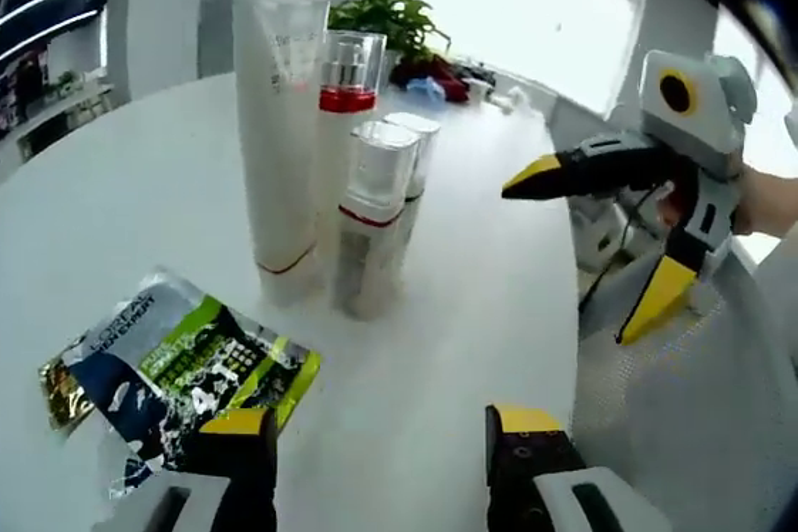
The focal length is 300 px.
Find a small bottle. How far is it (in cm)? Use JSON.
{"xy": [373, 201], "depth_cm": 13.4}
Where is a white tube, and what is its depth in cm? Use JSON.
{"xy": [278, 80], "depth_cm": 9.7}
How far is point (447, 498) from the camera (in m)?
0.13
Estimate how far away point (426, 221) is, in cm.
29.4
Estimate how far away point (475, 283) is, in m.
0.24
